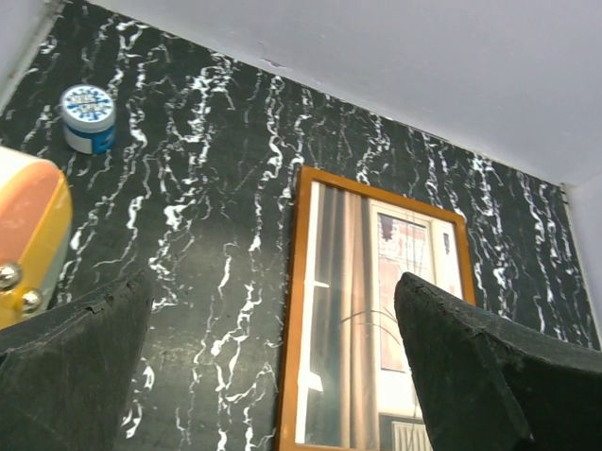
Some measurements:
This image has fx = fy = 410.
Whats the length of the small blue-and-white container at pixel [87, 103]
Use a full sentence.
Judging from the image, the small blue-and-white container at pixel [87, 103] is about 89 mm long.
